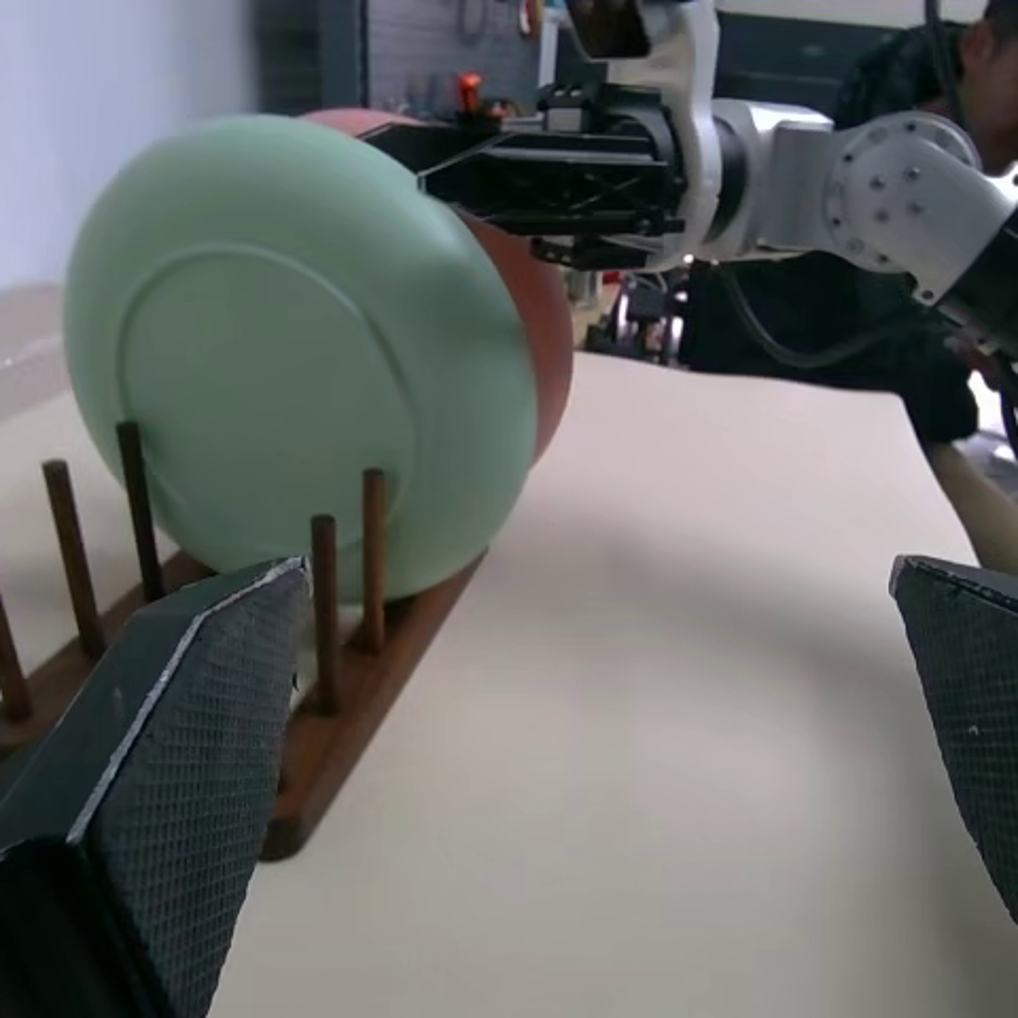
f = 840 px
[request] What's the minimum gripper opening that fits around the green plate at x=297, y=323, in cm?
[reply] 18.1
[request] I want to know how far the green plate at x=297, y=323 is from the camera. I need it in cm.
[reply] 27.9
